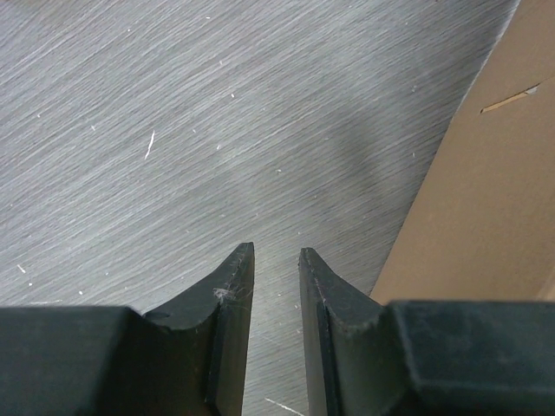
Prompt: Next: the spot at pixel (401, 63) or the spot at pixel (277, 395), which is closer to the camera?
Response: the spot at pixel (401, 63)

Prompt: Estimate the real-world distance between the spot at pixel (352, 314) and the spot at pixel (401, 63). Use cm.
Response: ~22.7 centimeters

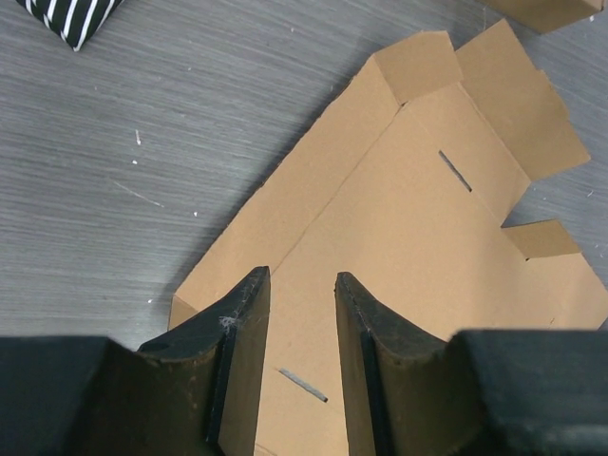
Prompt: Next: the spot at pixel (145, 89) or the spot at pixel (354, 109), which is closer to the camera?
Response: the spot at pixel (145, 89)

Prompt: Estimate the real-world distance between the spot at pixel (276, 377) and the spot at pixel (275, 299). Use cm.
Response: ~6.9 centimeters

